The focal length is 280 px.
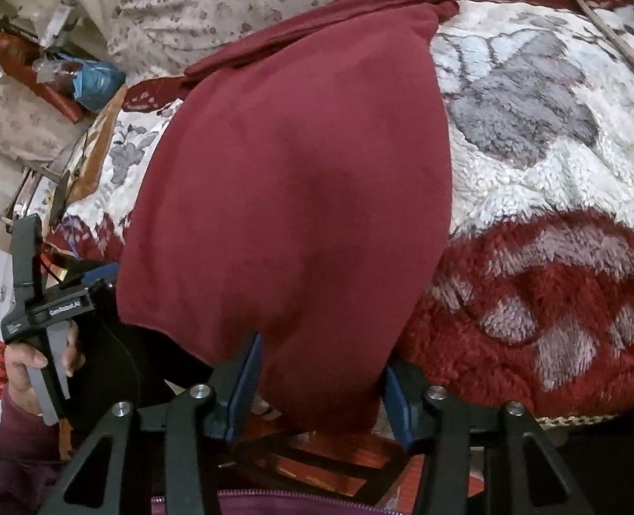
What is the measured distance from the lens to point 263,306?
0.142m

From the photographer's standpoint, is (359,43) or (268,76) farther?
(268,76)

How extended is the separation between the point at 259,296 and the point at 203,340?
0.059 m

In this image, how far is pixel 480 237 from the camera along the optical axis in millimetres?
98

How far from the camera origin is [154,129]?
0.396 m

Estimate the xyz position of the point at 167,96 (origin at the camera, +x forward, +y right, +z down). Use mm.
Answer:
(539, -373, -409)

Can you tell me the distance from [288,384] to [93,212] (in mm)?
613

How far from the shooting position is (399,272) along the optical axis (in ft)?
0.358

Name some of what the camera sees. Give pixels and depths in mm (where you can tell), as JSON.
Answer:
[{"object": "garment", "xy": [297, 180], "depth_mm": 142}, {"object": "blue bag", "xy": [94, 76]}, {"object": "purple sleeve", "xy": [4, 473]}]

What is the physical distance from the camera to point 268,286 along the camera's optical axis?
142 mm

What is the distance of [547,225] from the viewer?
0.271ft

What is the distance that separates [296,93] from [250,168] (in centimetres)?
6.4

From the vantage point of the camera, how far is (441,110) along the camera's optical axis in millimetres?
112

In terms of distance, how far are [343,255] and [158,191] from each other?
7.78 inches

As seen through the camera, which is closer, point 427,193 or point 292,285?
point 427,193

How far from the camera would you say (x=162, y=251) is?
19.8 centimetres

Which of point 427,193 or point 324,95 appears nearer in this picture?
point 427,193

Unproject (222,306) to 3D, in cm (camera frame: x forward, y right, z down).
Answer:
(15.7, -5.6, 2.9)
